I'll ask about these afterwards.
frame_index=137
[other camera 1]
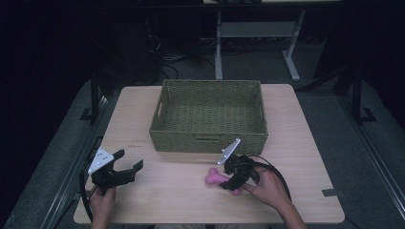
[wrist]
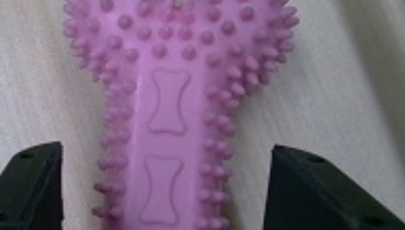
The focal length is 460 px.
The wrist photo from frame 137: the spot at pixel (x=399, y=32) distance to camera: 14.5 centimeters
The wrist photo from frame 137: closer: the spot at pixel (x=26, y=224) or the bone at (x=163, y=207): the spot at pixel (x=26, y=224)
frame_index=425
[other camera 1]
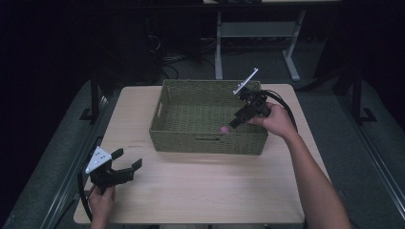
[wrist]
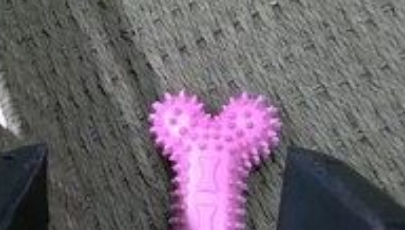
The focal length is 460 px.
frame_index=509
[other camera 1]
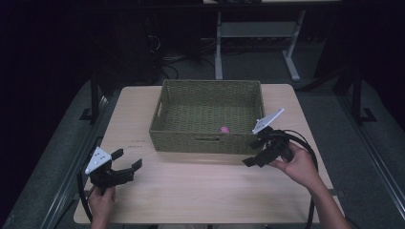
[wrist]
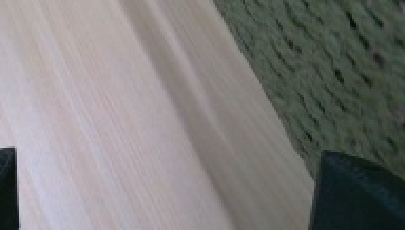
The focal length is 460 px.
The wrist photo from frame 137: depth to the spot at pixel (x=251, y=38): 11.3 centimeters
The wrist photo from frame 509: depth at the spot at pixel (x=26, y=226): 20.9 centimeters
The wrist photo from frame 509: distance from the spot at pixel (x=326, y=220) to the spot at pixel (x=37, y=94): 17.7 centimeters
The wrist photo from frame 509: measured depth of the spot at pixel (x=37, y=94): 23.4 centimeters
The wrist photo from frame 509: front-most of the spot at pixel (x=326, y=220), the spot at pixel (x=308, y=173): the spot at pixel (x=326, y=220)
